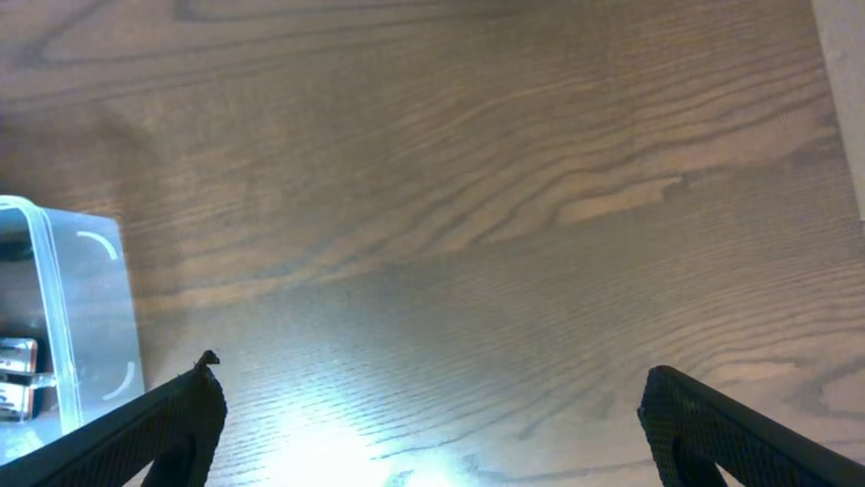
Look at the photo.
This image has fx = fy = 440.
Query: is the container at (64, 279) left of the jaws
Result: yes
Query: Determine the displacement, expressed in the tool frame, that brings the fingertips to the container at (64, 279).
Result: left by 24.7 cm / down by 7.4 cm / forward by 18.3 cm
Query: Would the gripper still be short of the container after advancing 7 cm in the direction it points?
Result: yes
